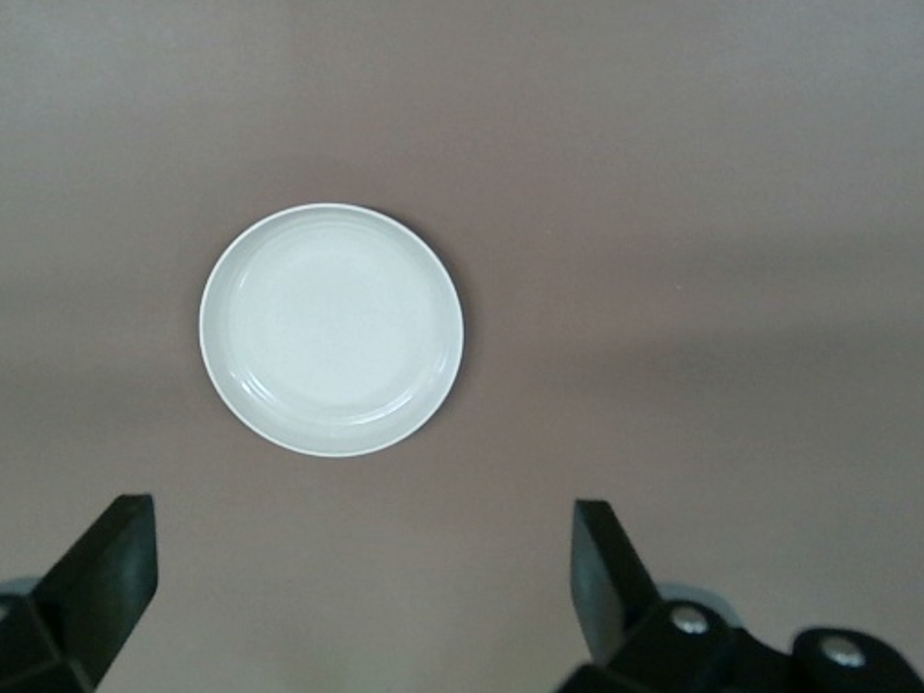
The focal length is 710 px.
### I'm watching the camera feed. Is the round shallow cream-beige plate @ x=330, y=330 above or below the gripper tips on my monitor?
above

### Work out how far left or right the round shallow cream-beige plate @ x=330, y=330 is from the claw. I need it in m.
left 0.052 m

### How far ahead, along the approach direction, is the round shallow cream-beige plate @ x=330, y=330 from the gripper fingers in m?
0.386 m

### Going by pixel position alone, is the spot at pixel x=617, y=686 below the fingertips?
yes

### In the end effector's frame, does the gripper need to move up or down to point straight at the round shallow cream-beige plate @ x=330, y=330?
down

